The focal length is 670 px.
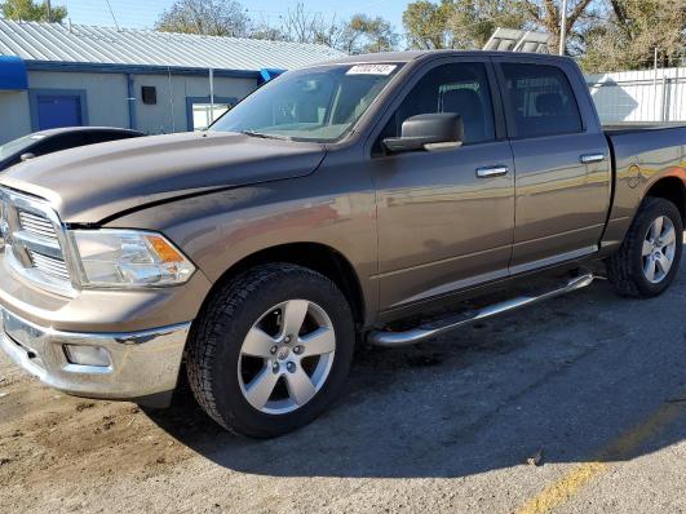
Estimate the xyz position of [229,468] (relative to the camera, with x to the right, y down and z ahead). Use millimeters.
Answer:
(-543, 1009, 3226)

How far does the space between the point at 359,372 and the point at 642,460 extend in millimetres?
1751

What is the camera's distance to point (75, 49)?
19.1m

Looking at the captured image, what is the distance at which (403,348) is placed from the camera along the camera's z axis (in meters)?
4.76

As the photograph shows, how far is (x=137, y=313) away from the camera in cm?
287

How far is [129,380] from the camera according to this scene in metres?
2.96

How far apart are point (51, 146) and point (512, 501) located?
950 centimetres

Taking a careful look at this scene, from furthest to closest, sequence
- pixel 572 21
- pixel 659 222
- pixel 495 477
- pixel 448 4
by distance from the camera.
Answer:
1. pixel 448 4
2. pixel 572 21
3. pixel 659 222
4. pixel 495 477

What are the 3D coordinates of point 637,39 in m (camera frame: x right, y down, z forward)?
(12.70, -9.39, 28.40)

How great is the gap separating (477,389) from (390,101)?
1798 millimetres

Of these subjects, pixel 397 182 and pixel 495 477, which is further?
pixel 397 182

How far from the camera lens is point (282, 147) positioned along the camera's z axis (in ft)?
11.8

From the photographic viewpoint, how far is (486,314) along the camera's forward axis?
4205 millimetres

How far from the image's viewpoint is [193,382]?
3.21 m

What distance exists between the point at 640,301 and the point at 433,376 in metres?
2.54

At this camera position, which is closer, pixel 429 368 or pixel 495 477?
pixel 495 477

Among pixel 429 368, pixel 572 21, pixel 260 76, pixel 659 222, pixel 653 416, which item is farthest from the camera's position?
pixel 572 21

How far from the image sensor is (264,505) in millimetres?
2929

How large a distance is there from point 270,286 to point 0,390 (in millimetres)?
2107

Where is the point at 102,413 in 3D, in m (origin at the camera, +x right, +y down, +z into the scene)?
(-1.36, 0.89, 3.82)

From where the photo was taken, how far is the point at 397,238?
12.2 feet

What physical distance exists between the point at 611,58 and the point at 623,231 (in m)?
27.4
